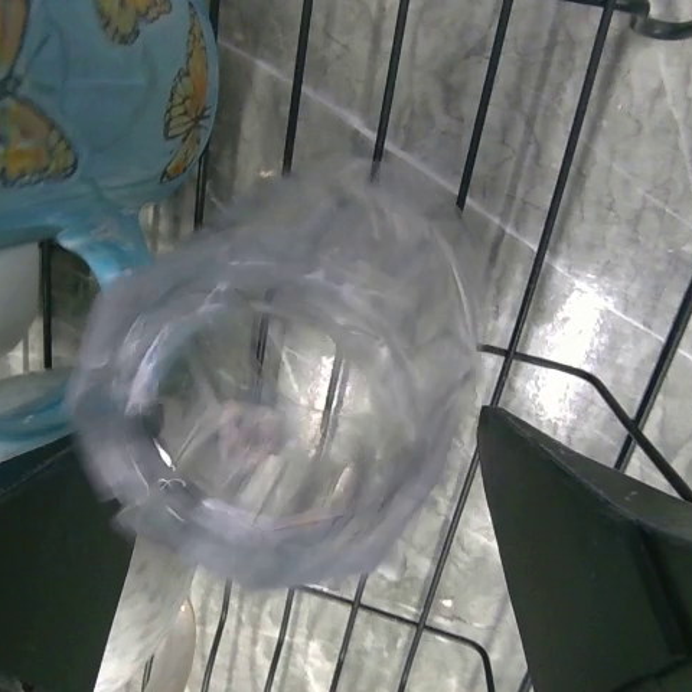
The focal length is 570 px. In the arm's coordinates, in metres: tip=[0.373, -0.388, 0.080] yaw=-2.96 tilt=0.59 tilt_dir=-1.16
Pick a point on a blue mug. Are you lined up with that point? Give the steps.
Blue mug: pixel (43, 118)
Going straight down, the gripper lands at: (353, 345)
Offset right in the image ≈ -0.038 m
Offset up in the image ≈ 0.070 m
Image right, in the arm's axes = (cos(yaw), sin(yaw)) = (cos(-2.96), sin(-2.96)) = (-0.984, -0.181)
Image up, in the arm's axes = (-sin(yaw), cos(yaw)) = (0.181, -0.984)
Move = offset right × image right + offset up × image up = -0.038 × (-0.984, -0.181) + 0.070 × (0.181, -0.984) = (0.050, -0.062) m
New position = tip + move = (0.373, -0.388) + (0.050, -0.062) = (0.423, -0.450) m
Length of the move = √(0.050² + (-0.062)²) = 0.080 m
Lined up (within 0.02 m)? 0.080 ≥ 0.02, so no
